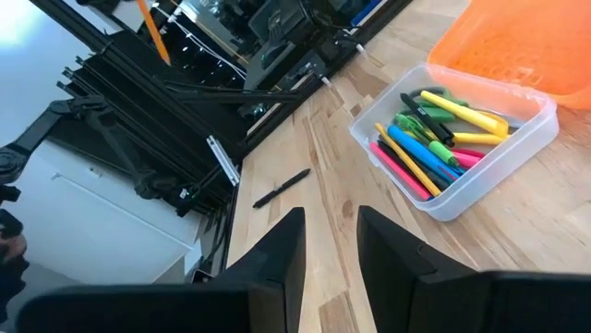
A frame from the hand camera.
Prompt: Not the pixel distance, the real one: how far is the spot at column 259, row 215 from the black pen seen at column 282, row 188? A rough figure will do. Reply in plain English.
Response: The black pen seen at column 282, row 188 lies at a distance from the spot at column 259, row 215 of about 6 centimetres.

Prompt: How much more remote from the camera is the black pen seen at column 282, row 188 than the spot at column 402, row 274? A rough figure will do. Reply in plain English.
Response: The extra depth of the black pen seen at column 282, row 188 over the spot at column 402, row 274 is 47 centimetres.

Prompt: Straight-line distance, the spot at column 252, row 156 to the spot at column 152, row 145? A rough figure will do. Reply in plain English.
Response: Measured point to point, the spot at column 252, row 156 and the spot at column 152, row 145 are 255 centimetres apart.

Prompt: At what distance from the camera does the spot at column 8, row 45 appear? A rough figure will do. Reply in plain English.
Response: The camera is separated from the spot at column 8, row 45 by 260 centimetres.

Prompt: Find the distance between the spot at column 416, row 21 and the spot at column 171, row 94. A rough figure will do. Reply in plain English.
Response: The actual distance between the spot at column 416, row 21 and the spot at column 171, row 94 is close to 57 centimetres.

